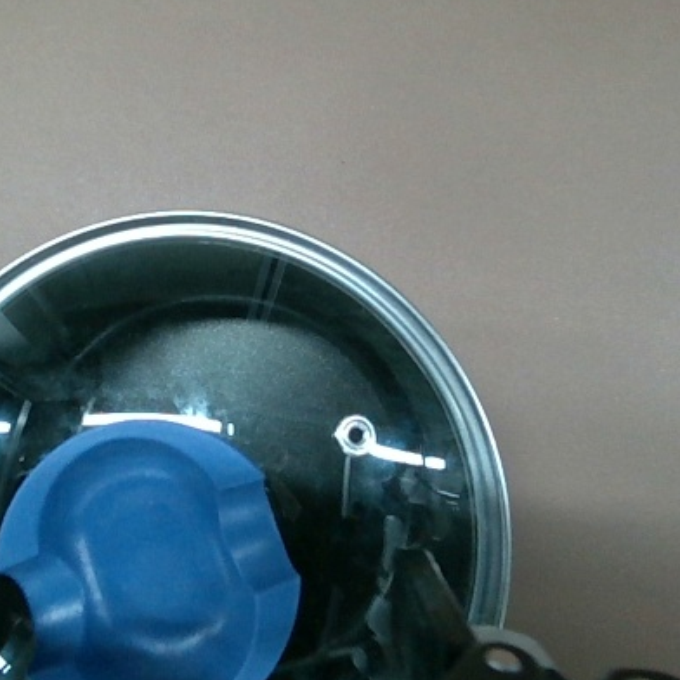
Suppose the lid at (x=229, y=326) and the blue knob were shifted, keeping their distances from the camera, so it looked straight through both. Which would be at the back, the lid or the blue knob? Answer: The lid.
If you scatter-plot the objects' pixel coordinates on matplotlib's default y-up axes without inverting them, which of the blue knob or the lid is plotted higher? Answer: The blue knob.
If a fog effect that thickens with distance were added to this image, which of the blue knob or the lid would look more washed out? Answer: The lid.
Was the camera aimed too far left to have the blue knob centred? Answer: No.
